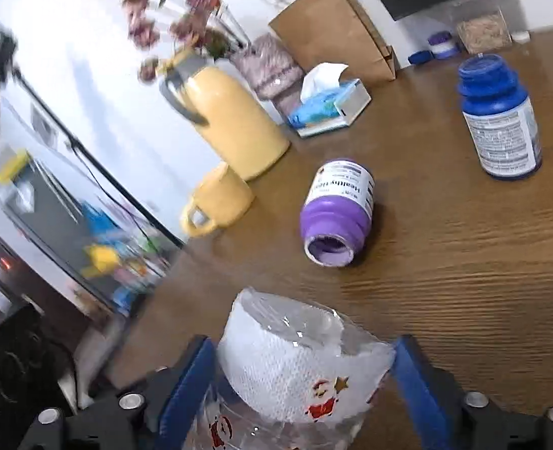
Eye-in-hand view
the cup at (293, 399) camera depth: 9.3 cm
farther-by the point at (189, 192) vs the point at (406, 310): 123.4 cm
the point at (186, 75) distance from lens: 55.1 cm
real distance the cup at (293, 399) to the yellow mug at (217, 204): 46.3 cm
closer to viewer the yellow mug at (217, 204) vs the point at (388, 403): the point at (388, 403)
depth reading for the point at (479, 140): 20.9 cm
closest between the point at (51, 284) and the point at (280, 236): the point at (280, 236)
